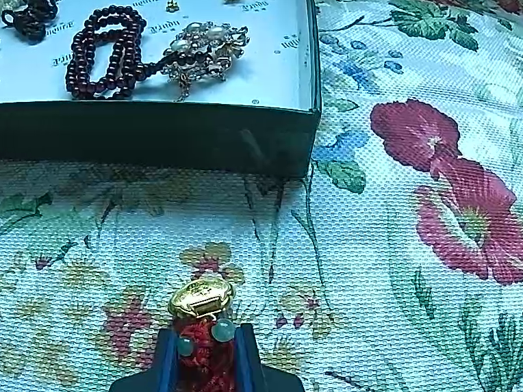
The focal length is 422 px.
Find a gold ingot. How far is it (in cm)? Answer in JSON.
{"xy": [201, 299], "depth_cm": 13.1}
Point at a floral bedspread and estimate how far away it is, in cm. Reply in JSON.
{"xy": [475, 204], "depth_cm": 15.2}
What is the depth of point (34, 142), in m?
0.17
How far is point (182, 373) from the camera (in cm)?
11.6
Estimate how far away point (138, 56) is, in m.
0.21
